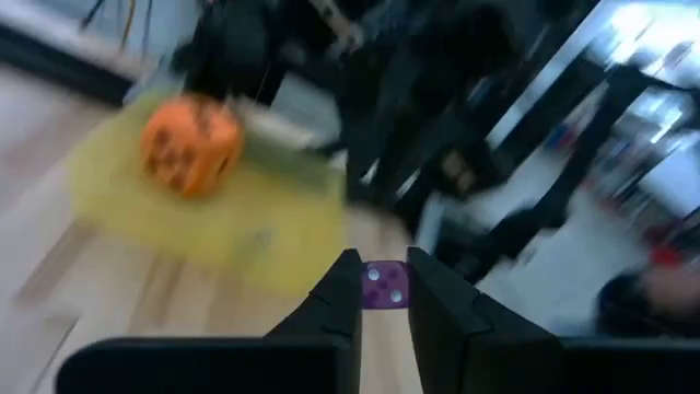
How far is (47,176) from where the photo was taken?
331 millimetres

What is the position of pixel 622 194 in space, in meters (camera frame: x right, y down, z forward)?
(2.783, -0.064, 3.616)

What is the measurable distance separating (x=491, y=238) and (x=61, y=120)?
27.85 inches

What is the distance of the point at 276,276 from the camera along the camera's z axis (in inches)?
15.30

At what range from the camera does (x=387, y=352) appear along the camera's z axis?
0.390 m

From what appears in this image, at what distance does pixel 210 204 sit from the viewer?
0.417 meters

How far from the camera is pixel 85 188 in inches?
13.55

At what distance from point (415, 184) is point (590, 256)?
3804 mm

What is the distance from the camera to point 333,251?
0.470 m

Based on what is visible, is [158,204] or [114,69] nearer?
[158,204]

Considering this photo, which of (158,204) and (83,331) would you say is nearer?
(83,331)

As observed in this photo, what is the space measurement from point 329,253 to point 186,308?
0.194 m

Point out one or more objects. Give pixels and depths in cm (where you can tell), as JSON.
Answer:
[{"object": "orange-red die", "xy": [193, 142], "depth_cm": 36.1}, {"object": "tiny purple die", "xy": [382, 287]}]

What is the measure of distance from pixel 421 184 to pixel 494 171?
1.096ft

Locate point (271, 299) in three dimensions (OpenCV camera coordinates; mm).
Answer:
(-84, 101, 363)

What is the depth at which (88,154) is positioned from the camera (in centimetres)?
37.6

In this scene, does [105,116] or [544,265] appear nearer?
[105,116]

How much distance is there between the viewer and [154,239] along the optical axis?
13.50 inches
